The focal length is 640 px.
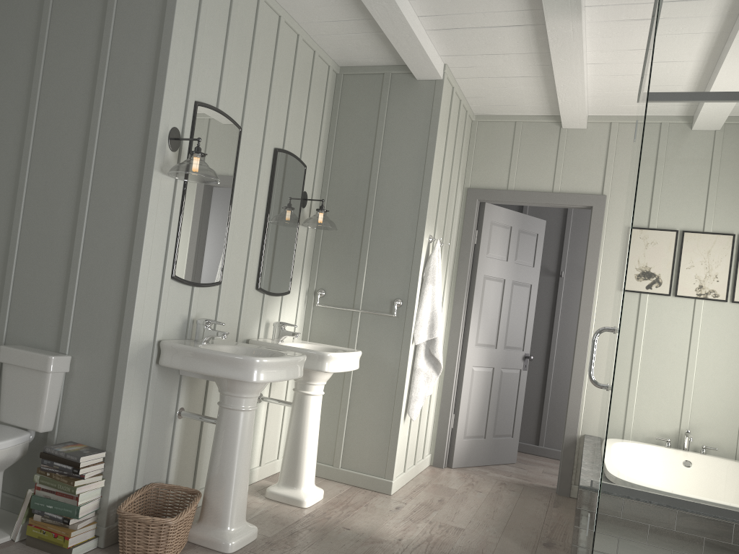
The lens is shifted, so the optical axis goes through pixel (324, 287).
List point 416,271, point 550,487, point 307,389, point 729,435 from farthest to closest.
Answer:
point 550,487, point 416,271, point 307,389, point 729,435

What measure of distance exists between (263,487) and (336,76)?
2763 mm

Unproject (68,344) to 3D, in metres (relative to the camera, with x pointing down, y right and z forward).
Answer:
(0.26, -1.16, 2.88)

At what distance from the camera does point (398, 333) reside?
411cm

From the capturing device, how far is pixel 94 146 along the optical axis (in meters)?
2.90

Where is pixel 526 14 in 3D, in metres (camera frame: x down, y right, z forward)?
(-1.41, 1.05, 3.31)

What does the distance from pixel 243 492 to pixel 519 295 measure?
10.6 ft

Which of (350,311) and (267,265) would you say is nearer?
(267,265)

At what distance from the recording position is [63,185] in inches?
117

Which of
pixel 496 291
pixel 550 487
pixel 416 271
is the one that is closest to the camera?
pixel 416 271

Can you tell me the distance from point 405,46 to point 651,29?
1.58 meters

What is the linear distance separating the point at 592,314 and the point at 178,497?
3.17 meters

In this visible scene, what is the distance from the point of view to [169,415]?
3079 mm

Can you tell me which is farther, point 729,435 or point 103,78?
point 103,78

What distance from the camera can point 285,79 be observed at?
3.75m

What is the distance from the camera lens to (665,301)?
1886 millimetres

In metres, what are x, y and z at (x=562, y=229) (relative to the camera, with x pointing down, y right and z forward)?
(-0.54, 2.23, 5.97)

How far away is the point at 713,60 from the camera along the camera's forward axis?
1881 mm

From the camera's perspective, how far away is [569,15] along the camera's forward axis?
10.0ft

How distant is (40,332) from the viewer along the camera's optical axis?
9.71ft

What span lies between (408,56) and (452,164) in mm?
1017

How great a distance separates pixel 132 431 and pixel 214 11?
1999mm

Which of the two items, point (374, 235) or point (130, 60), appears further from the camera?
point (374, 235)
